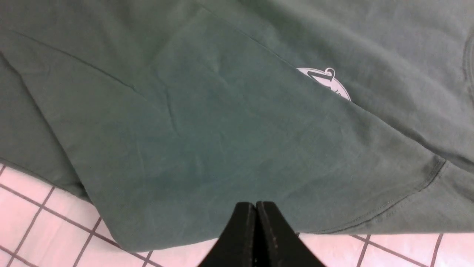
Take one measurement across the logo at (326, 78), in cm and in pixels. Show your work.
Actual span ≈ 1.7 cm
Endpoints: (323, 85), (333, 69)
Span in pixels = sqrt((333 - 323)^2 + (85 - 69)^2) = 19 px
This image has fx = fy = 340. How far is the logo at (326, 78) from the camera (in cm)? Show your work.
Depth = focal length * actual span / span in pixels = 340 * 1.7 / 19 = 30.4 cm
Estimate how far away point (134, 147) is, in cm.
27.9
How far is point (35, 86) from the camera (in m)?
0.308
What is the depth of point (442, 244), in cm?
25.7
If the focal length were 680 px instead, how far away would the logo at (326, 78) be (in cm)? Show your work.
Depth = focal length * actual span / span in pixels = 680 * 1.7 / 19 = 60.8 cm
